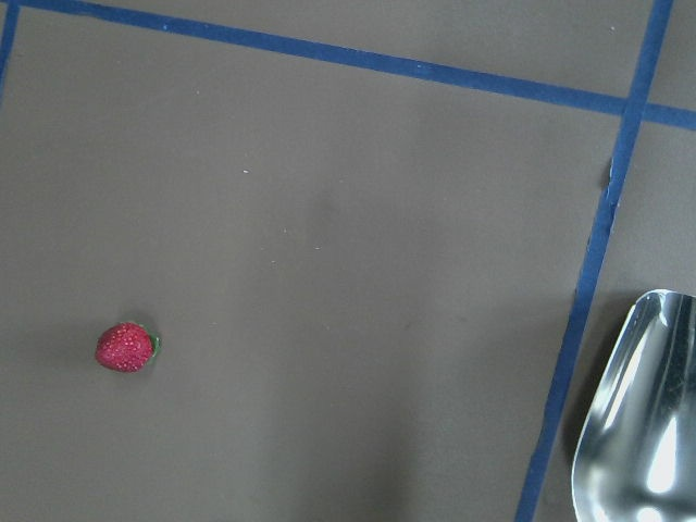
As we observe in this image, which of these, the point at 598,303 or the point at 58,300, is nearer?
the point at 598,303

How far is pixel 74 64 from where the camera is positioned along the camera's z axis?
1.089 feet

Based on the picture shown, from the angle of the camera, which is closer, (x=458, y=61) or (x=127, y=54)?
(x=458, y=61)

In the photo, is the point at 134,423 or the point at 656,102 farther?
the point at 134,423

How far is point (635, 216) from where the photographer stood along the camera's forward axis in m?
0.28

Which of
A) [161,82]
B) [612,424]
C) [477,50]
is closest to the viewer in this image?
[612,424]

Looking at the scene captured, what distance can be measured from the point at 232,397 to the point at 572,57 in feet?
0.94

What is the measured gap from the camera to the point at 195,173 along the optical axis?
1.054 ft

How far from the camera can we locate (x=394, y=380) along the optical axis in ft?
1.00

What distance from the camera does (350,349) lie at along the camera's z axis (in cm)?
30.9

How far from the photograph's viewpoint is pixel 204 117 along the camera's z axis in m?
0.32

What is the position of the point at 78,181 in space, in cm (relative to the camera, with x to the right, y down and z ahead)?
(-18.0, -5.2, 33.4)

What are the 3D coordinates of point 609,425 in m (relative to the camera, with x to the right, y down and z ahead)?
(0.140, 0.090, 0.270)

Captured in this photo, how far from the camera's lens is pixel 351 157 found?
0.30 metres

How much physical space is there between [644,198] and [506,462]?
0.559 feet

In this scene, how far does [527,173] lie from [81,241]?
28.8cm

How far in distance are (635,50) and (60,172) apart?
1.186ft

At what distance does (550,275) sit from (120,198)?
27.4 cm

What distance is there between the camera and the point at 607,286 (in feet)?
0.93

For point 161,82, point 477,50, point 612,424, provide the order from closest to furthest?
1. point 612,424
2. point 477,50
3. point 161,82

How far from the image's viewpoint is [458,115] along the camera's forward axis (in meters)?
0.29

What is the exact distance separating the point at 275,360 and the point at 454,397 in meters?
0.11

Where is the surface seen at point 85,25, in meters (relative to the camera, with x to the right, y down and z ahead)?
(-0.174, -0.154, 0.330)
